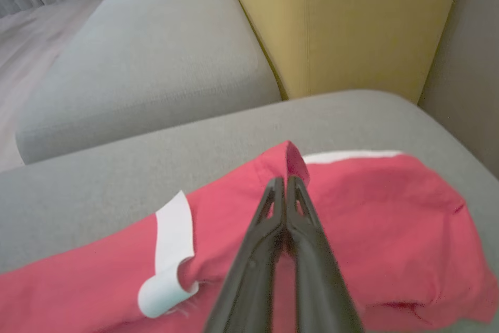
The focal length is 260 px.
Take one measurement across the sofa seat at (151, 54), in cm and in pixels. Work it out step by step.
Physical size ≈ 51.2 cm
Endpoints: (40, 83), (251, 30)
Size in the image = sqrt((251 - 40)^2 + (83 - 30)^2) = 218 px
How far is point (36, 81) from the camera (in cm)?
139.9
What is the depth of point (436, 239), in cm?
19.4
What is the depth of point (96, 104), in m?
0.50
